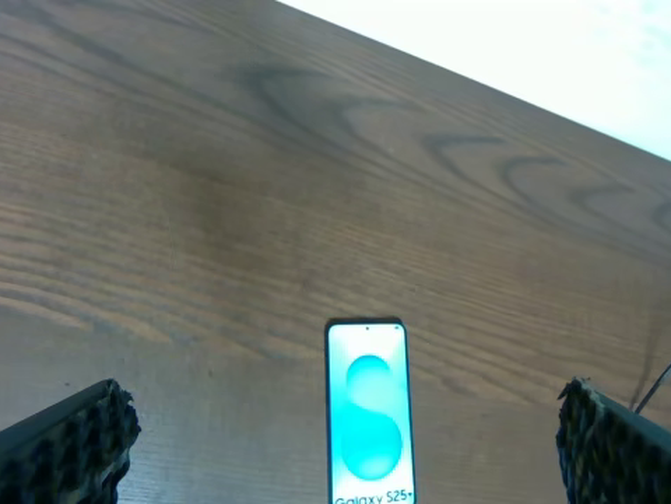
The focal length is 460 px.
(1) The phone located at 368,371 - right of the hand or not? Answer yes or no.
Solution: Yes
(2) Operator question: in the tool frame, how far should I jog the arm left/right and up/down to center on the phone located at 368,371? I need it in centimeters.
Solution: It's 1.4 cm right and 19.2 cm down in the gripper's frame.
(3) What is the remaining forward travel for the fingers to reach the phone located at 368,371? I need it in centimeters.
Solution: That'd be 23.6 cm.
